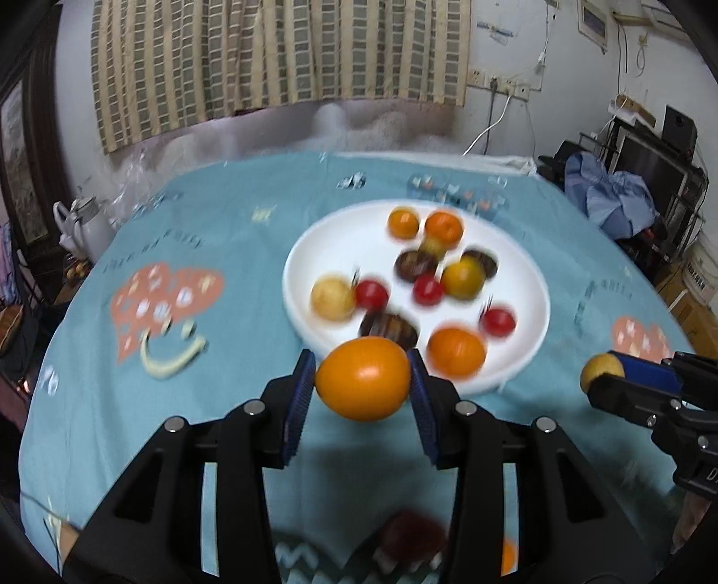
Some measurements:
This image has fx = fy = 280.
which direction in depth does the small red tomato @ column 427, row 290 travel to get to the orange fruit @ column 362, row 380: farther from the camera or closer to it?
closer

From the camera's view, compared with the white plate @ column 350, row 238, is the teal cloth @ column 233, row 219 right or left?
left

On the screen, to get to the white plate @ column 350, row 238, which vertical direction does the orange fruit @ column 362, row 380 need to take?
up

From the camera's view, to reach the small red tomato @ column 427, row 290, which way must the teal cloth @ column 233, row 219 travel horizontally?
right

